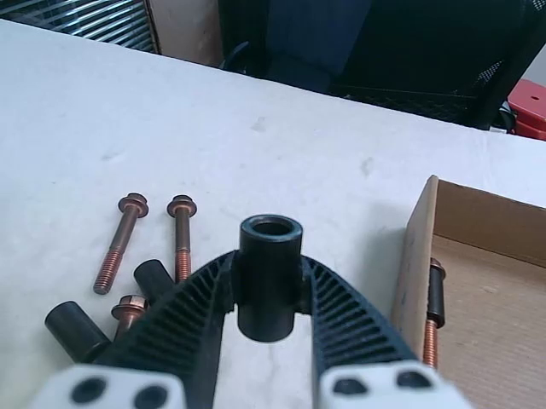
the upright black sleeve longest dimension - 42 mm
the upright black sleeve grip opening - 22 mm
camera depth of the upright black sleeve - 118 mm
